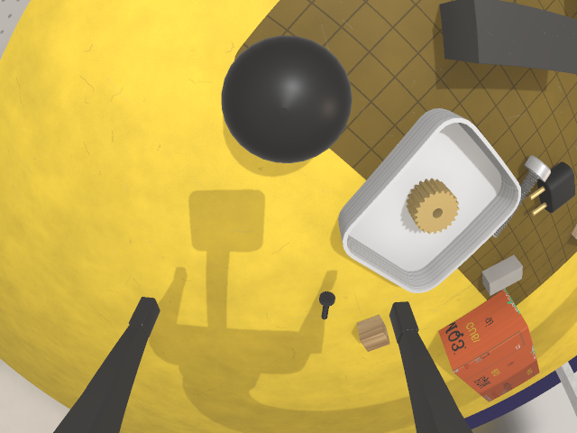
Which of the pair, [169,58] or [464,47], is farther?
[169,58]

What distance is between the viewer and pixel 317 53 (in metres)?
0.115

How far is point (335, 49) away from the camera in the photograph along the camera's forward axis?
0.514ft

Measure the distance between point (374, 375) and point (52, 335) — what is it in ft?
1.684

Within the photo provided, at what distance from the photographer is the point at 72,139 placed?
0.616ft

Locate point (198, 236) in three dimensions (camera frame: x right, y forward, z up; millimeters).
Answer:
(-73, 233, -17)

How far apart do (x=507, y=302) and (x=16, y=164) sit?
0.522 meters

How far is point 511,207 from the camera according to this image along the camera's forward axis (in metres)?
0.180

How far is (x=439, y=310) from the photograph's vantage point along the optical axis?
276 millimetres

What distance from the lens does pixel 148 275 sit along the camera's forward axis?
26.0 cm

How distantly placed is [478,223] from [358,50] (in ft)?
0.531

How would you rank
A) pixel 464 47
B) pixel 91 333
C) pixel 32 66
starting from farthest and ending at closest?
pixel 91 333 → pixel 32 66 → pixel 464 47

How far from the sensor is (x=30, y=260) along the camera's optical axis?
0.264m

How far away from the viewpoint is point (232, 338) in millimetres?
306

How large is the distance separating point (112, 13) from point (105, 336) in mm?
383

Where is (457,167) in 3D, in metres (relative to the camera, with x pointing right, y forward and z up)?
(0.124, 0.190, 0.036)

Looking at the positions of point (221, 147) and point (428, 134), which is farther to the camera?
point (221, 147)

